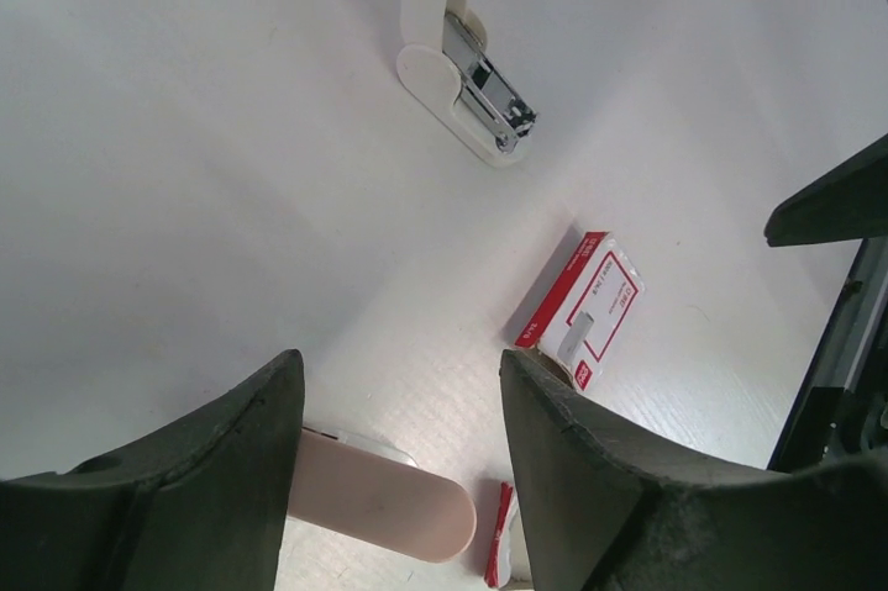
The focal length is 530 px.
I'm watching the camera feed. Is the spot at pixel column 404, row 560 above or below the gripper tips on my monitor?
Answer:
Below.
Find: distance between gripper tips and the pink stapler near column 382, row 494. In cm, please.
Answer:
Around 3.5 cm.
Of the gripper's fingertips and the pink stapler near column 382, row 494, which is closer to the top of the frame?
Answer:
The gripper's fingertips.
